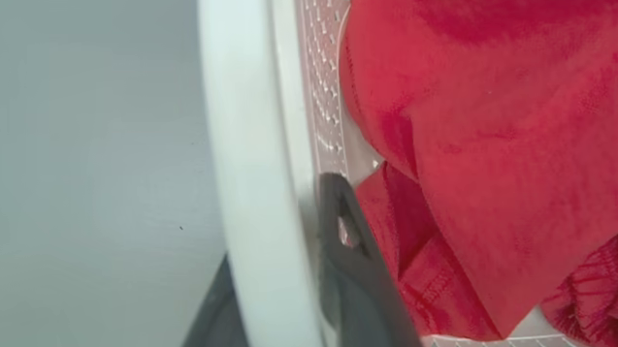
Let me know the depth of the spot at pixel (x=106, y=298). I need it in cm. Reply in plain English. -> The spot at pixel (x=106, y=298) has a depth from the camera of 25.1 cm.
